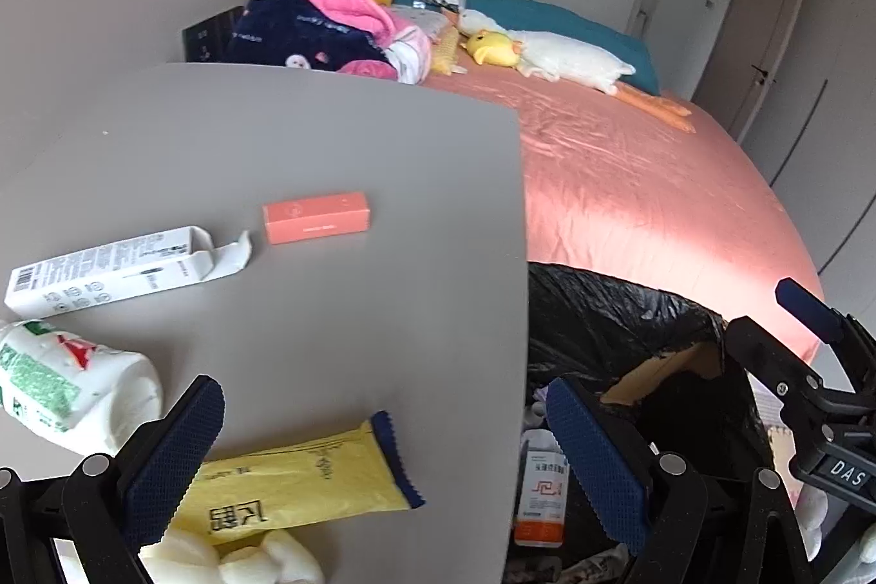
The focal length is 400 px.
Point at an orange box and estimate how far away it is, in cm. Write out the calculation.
Location: (317, 216)
Edges: (264, 225), (370, 209)
Size in pixels = sqrt((370 - 264)**2 + (225 - 209)**2) = 107 px
Real size ~ 6.7 cm
Distance from the camera = focal length * real size / size in pixels = 400 * 6.7 / 107 = 25.0 cm
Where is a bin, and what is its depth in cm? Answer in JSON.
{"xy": [612, 319], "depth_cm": 39.0}
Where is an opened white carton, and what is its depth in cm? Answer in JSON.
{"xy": [109, 270], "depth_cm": 18.8}
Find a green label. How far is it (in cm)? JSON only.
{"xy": [64, 384], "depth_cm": 13.1}
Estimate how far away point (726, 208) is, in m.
0.932
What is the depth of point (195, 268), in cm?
21.0
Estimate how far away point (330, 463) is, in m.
0.147
